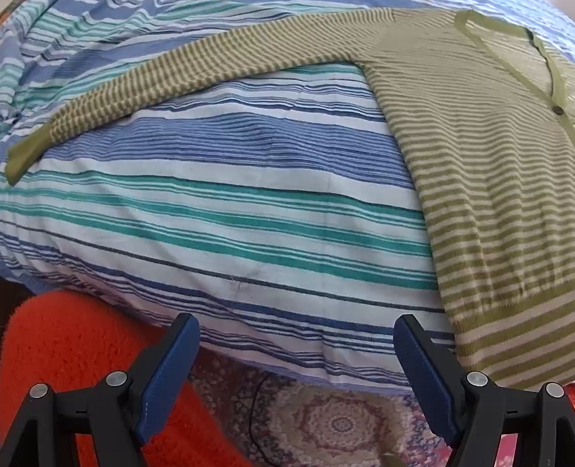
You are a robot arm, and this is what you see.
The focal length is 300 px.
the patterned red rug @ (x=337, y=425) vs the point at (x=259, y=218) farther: patterned red rug @ (x=337, y=425)
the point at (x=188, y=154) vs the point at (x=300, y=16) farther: point at (x=300, y=16)
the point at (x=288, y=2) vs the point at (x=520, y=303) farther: point at (x=288, y=2)
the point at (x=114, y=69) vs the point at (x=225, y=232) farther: point at (x=114, y=69)
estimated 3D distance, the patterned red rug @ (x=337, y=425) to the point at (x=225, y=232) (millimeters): 513
